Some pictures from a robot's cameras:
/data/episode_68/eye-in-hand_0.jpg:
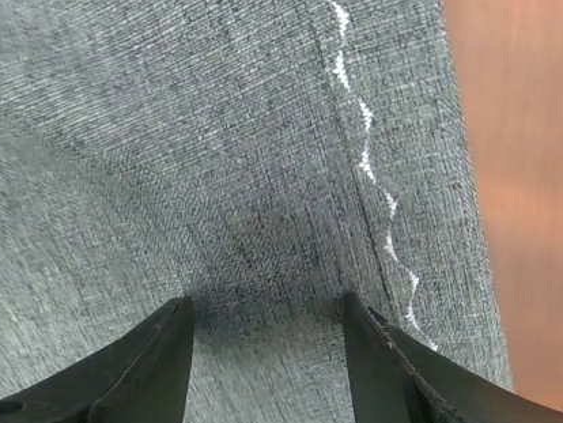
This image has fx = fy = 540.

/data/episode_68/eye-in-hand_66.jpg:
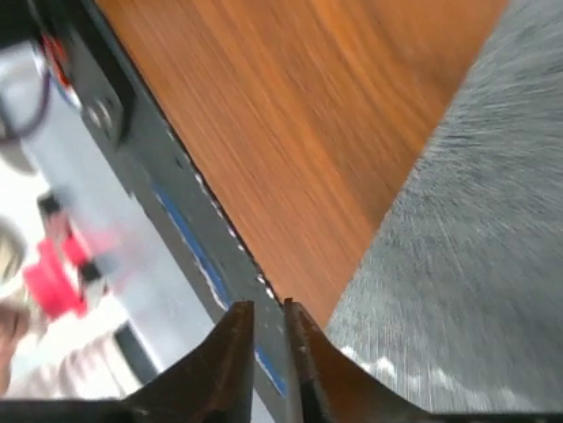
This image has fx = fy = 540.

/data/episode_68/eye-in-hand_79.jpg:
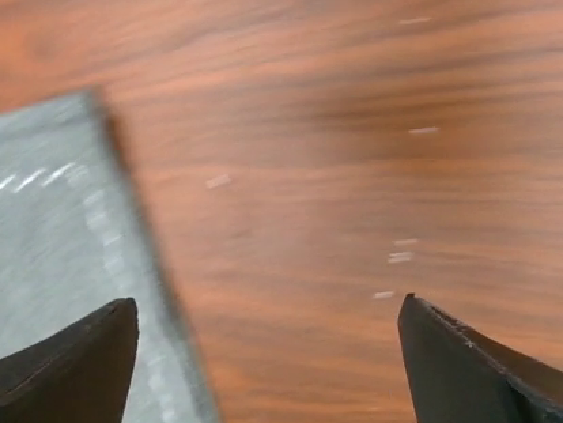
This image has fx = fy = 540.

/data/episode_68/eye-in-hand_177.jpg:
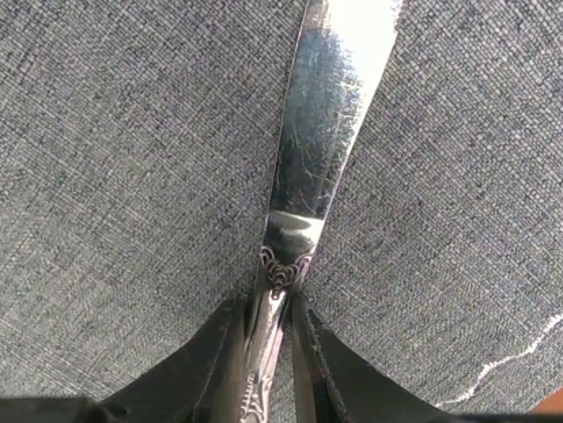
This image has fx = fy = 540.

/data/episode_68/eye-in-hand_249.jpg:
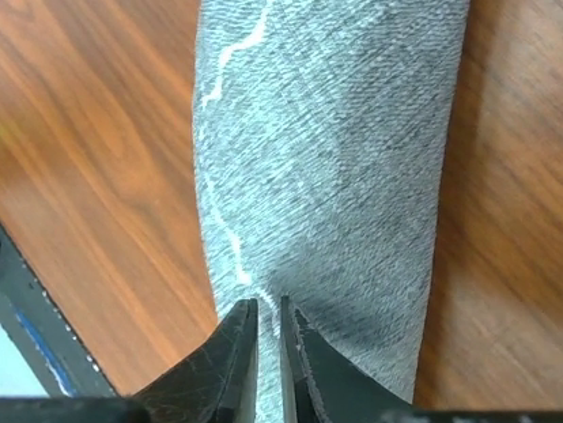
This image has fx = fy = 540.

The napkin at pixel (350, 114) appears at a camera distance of 0.120 metres.
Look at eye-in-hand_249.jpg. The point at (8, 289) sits 0.410 metres from the camera.
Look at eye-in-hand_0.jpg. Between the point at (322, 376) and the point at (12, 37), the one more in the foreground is the point at (12, 37).
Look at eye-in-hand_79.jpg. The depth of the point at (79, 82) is 0.233 metres.
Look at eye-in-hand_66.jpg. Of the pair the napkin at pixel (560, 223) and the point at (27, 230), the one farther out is the point at (27, 230).
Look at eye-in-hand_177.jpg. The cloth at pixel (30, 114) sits 0.122 metres from the camera.
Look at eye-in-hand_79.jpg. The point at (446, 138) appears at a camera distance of 0.200 metres.
